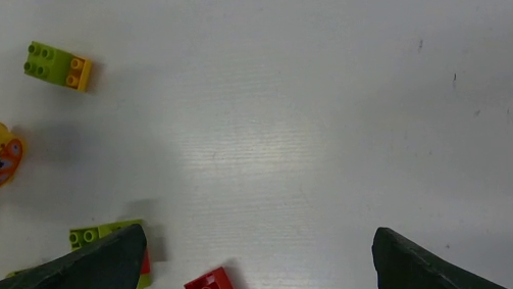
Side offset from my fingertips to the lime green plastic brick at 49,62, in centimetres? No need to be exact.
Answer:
Just about 20 cm to the left.
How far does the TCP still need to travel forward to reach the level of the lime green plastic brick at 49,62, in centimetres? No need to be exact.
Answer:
23 cm.
